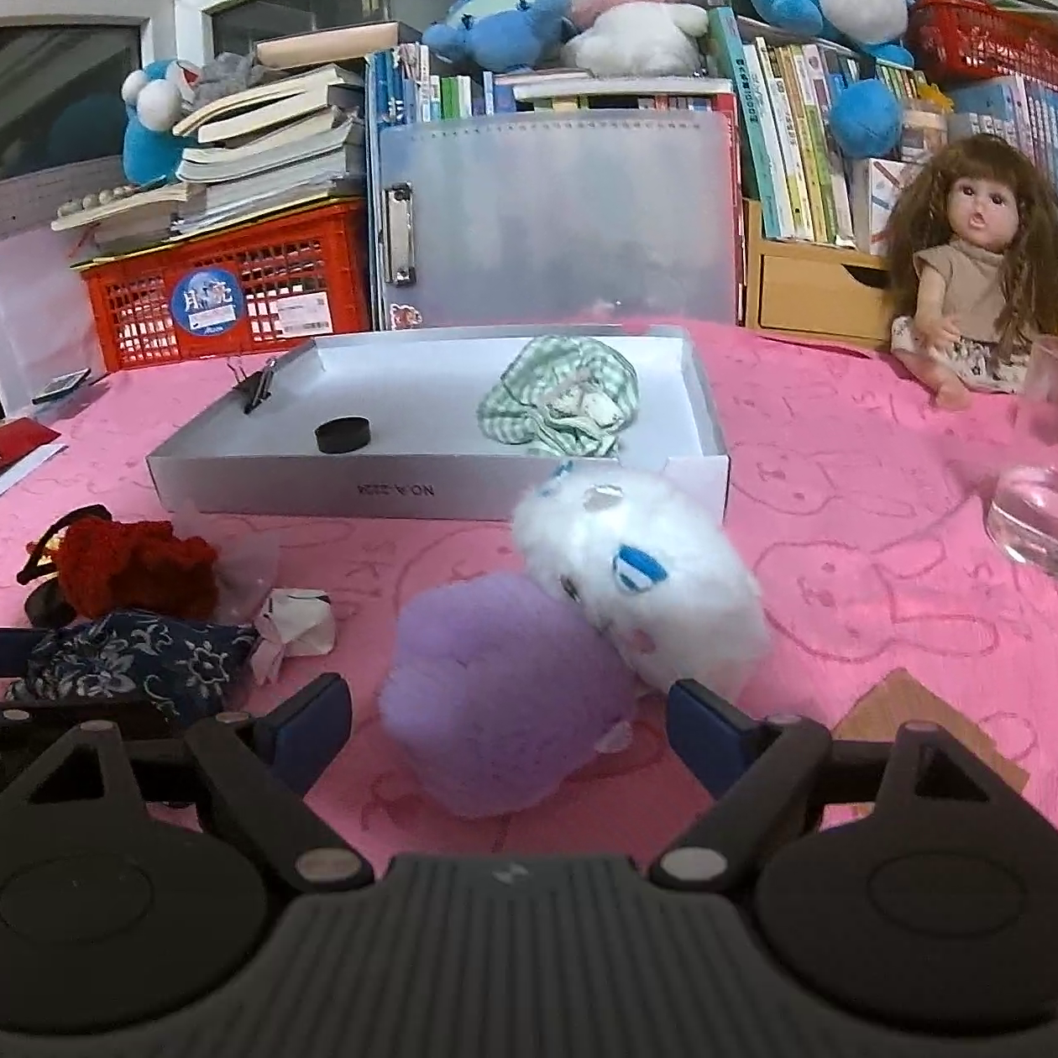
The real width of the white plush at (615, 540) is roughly 4.3 cm.
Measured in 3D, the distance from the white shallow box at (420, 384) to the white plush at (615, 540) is 31.3 cm.
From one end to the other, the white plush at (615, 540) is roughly 8.1 cm.
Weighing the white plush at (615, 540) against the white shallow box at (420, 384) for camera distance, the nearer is the white plush.
